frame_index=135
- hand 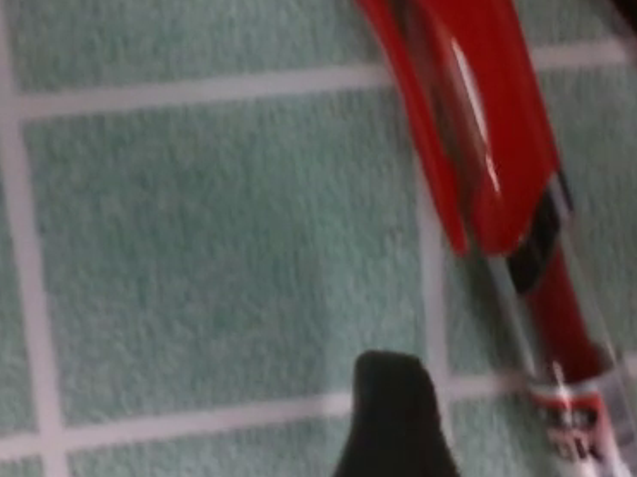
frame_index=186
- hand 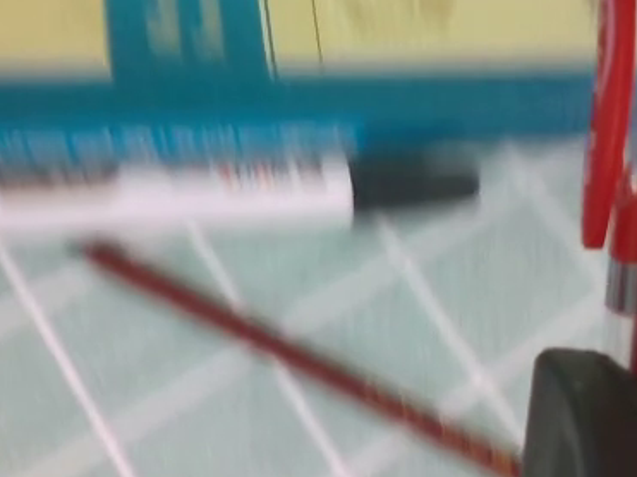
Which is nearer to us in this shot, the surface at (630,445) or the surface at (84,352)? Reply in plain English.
The surface at (630,445).

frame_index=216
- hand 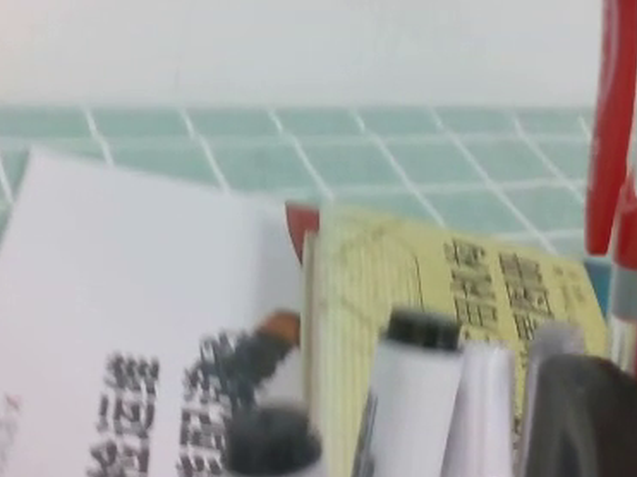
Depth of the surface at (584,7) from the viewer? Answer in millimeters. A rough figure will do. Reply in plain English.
The camera is 552 mm from the surface at (584,7).

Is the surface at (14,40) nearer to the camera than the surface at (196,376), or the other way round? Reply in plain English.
Should be the surface at (196,376).

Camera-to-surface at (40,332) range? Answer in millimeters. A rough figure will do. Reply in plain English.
It's 342 mm away.

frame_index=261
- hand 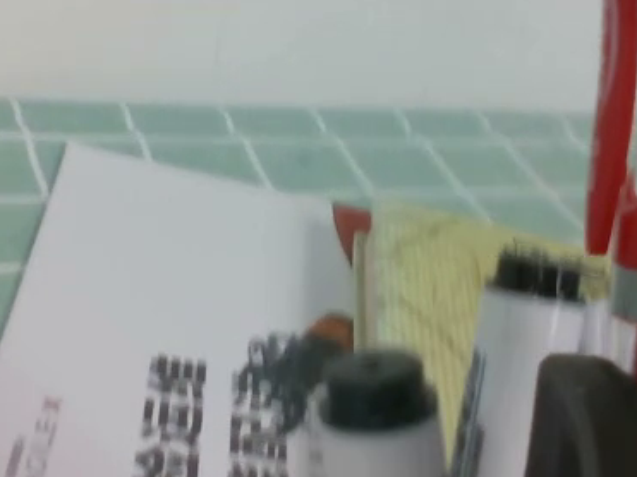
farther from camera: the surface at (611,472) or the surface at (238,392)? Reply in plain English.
The surface at (238,392) is the farther one.

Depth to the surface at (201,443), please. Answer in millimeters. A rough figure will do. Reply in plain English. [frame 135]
It's about 125 mm away.

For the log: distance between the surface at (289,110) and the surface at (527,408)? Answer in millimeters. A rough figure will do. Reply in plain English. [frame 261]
Estimated: 344 mm.

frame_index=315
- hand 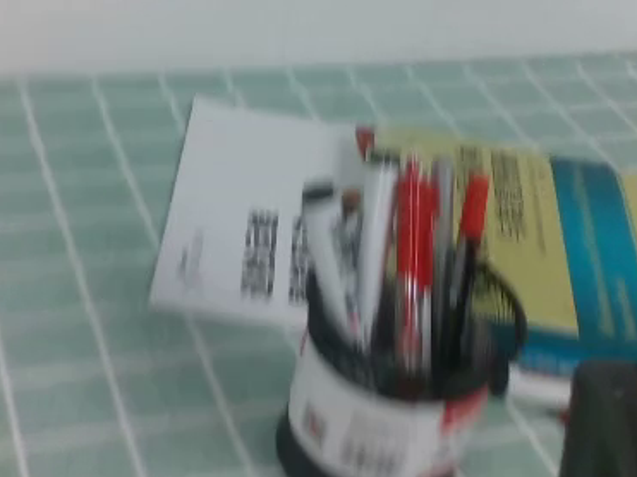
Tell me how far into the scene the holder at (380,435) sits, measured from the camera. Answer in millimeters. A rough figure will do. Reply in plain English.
Roughly 413 mm from the viewpoint.

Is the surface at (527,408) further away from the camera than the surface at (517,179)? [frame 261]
no

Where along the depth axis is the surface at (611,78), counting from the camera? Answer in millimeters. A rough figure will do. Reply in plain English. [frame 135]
Roughly 127 mm.

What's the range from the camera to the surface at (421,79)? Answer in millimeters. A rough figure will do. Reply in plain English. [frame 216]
I'd say 539 mm.

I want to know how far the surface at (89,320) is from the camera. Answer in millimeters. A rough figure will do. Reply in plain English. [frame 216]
Roughly 354 mm.

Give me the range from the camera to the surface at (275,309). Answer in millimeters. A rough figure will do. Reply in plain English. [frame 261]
Maybe 359 mm.

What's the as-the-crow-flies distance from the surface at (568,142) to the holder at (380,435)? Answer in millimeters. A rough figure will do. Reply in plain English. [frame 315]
371 mm

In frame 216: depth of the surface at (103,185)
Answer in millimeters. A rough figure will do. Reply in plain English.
That's 422 mm.

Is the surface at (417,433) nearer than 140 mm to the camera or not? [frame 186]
no

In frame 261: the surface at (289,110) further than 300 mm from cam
yes

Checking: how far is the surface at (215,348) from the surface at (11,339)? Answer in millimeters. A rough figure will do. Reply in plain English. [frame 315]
That's roughly 98 mm.

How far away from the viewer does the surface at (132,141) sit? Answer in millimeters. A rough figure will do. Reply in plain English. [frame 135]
Close to 116 mm.

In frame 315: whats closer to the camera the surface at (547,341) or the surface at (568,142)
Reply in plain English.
The surface at (547,341) is the nearer one.

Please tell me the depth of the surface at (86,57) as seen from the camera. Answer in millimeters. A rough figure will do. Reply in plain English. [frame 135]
About 113 mm.

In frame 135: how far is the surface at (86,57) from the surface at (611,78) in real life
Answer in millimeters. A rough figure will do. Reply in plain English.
Roughly 62 mm.

